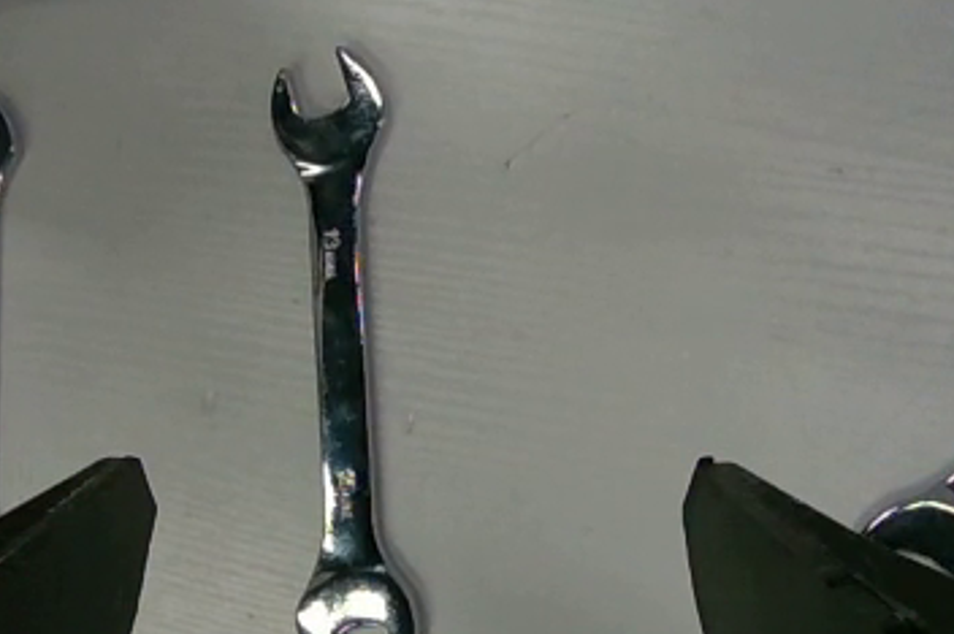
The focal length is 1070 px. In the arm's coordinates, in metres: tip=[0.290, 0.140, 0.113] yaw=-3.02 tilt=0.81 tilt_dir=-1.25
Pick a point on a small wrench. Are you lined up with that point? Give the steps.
Small wrench: at (350, 594)
Where the gripper would land if it went straight down: (512, 391)
Offset right in the picture: about -0.041 m
Offset up in the picture: about -0.052 m
Picture right, in the arm's axes = (cos(yaw), sin(yaw)) = (cos(-3.02), sin(-3.02)) = (-0.993, -0.121)
Picture up, in the arm's axes = (-sin(yaw), cos(yaw)) = (0.121, -0.993)
Move = offset right * picture right + offset up * picture up = -0.041 * (-0.993, -0.121) + (-0.052) * (0.121, -0.993) = (0.034, 0.057) m
New position = tip + move = (0.290, 0.140) + (0.034, 0.057) = (0.324, 0.197) m
Distance to move = sqrt(0.034^2 + 0.057^2) = 0.066 m
Lined up (within 0.02 m)? 0.066 >= 0.02, so no
